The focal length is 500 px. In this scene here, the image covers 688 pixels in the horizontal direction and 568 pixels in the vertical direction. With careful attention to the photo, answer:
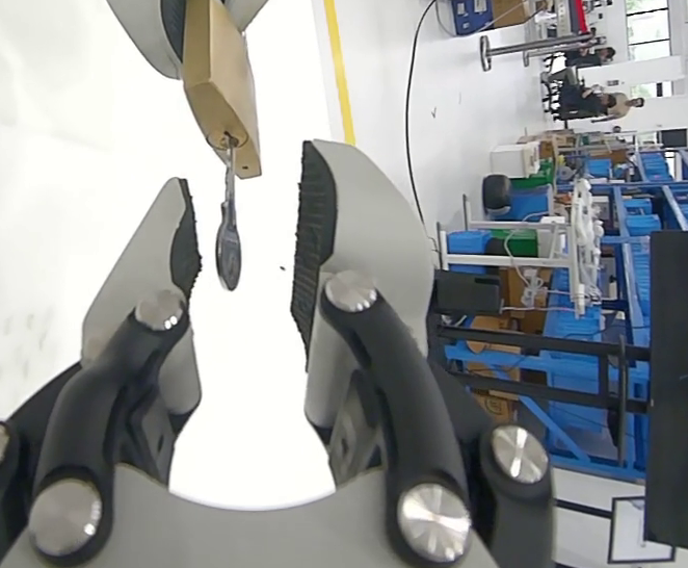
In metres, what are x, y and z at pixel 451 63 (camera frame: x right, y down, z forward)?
(0.756, -1.472, 3.333)

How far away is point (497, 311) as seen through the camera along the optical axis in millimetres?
2335

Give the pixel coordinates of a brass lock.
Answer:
(216, 72)

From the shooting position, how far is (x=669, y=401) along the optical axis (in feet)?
7.407

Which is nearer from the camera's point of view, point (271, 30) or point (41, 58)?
point (41, 58)

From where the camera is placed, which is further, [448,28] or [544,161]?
[544,161]

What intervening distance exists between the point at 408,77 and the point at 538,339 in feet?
4.619

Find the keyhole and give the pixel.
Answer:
(226, 145)

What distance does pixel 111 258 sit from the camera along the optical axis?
0.855 feet

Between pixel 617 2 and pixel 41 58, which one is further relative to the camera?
pixel 617 2

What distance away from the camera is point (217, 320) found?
0.348 metres

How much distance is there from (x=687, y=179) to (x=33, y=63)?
20.606 ft

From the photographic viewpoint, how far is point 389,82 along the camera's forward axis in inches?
94.42

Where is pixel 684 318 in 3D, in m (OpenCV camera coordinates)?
(1.264, 0.115, 2.148)

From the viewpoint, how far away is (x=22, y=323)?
21.7 cm

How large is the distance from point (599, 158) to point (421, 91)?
3887mm

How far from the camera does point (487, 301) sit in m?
2.334

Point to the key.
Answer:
[231,240]

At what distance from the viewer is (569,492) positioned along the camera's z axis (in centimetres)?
304.0

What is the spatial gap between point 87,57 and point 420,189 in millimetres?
2675
